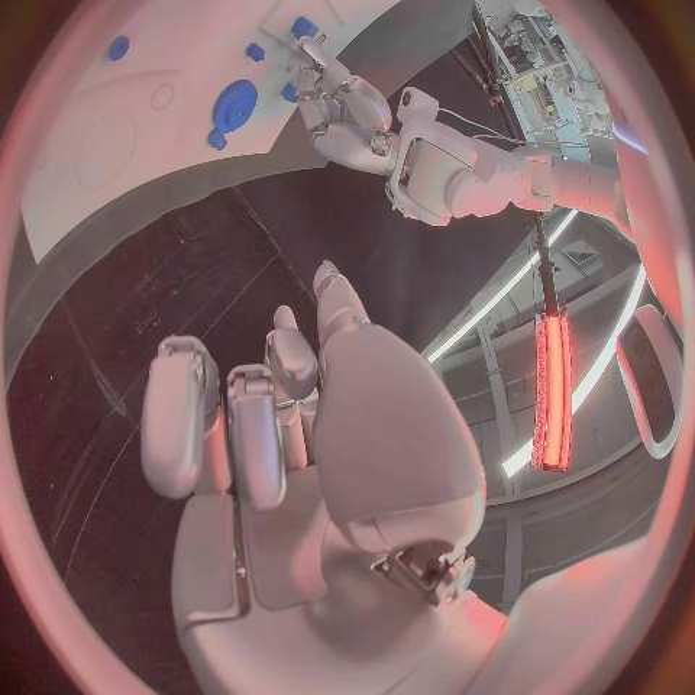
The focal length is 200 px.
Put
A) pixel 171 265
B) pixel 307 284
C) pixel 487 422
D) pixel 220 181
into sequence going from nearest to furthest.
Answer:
1. pixel 220 181
2. pixel 171 265
3. pixel 307 284
4. pixel 487 422

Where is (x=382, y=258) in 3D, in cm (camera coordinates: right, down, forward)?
(23.2, -38.8, 101.2)

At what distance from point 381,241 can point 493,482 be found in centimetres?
238.3

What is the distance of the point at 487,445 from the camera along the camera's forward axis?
1.91 metres

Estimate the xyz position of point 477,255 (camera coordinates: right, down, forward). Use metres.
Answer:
(0.859, -0.461, 1.001)

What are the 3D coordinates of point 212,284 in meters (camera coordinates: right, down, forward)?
(-0.534, -0.209, 0.694)

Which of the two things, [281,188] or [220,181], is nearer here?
[220,181]

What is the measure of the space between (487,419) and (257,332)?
269.8 cm

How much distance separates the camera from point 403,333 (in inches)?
48.51

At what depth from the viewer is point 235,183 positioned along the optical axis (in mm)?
304

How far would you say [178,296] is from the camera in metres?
0.59

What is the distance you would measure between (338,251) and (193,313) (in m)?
0.73

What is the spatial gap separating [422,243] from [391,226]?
19.6 cm

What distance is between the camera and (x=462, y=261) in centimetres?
102.0

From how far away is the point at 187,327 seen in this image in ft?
1.97

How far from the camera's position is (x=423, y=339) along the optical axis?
126.7 centimetres

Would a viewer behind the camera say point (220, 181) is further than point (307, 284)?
No

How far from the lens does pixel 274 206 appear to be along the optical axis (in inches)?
34.20

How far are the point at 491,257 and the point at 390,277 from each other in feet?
2.39

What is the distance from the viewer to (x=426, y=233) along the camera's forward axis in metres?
0.95

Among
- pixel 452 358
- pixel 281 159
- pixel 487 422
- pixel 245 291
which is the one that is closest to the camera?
pixel 281 159

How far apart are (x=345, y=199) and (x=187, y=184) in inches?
32.41

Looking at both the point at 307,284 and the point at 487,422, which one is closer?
the point at 307,284
